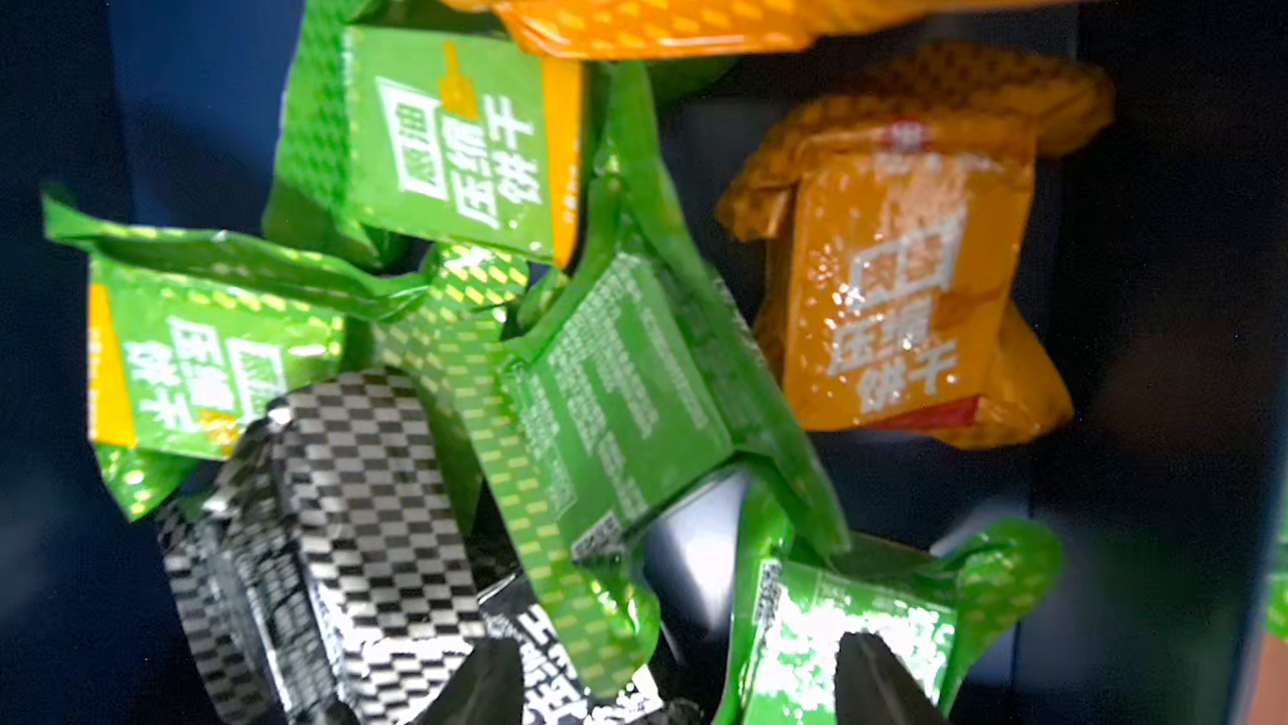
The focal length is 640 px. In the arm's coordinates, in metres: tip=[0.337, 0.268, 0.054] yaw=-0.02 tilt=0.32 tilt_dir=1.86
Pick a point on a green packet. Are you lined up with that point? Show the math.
Green packet: pixel (225, 318)
Where the gripper would land: (713, 544)
Error right in the picture ≈ -0.085 m
Error up in the picture ≈ 0.046 m
Picture right, in the arm's axes = (cos(yaw), sin(yaw)) = (cos(-0.02), sin(-0.02)) = (1.000, -0.020)
Picture up, in the arm's axes = (-sin(yaw), cos(yaw)) = (0.020, 1.000)
Move = error right × picture right + error up × picture up = -0.085 × (1.000, -0.020) + 0.046 × (0.020, 1.000) = (-0.084, 0.048) m
New position = tip + move = (0.337, 0.268) + (-0.084, 0.048) = (0.253, 0.316) m
Distance to move = √((-0.084)² + 0.048²) = 0.097 m
Lined up (within 0.02 m)? 0.097 ≥ 0.02, so no
